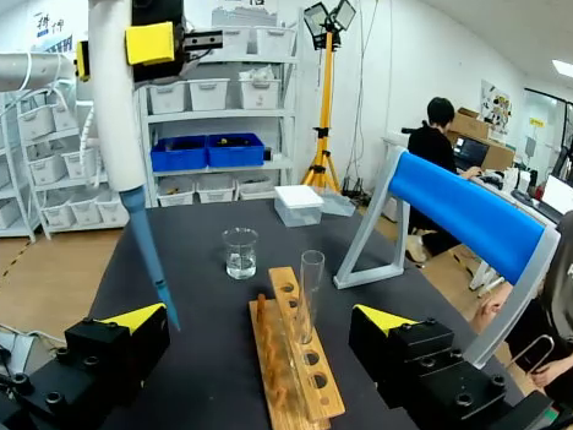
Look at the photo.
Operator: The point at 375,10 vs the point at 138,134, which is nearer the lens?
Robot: point at 138,134
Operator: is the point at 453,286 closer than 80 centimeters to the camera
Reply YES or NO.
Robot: NO
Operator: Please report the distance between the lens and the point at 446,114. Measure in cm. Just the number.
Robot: 146
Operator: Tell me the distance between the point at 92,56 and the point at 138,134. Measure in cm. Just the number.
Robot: 185
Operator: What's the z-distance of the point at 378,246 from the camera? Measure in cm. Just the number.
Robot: 61
